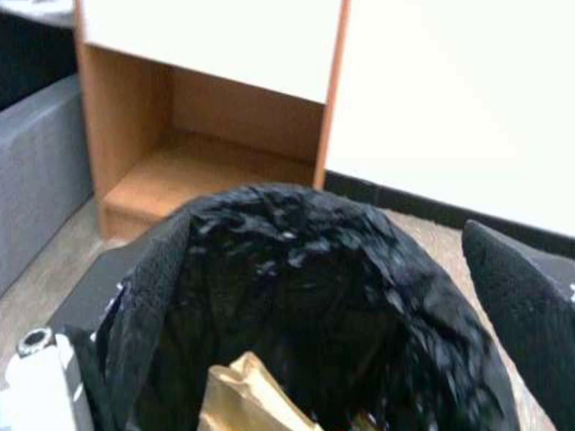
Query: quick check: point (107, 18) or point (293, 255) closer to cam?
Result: Point (293, 255).
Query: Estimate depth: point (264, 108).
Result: 826 millimetres.
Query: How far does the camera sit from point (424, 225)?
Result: 880 millimetres.
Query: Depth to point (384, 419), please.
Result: 320 millimetres.
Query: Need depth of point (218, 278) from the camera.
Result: 333 millimetres.
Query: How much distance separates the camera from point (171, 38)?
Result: 505 millimetres.
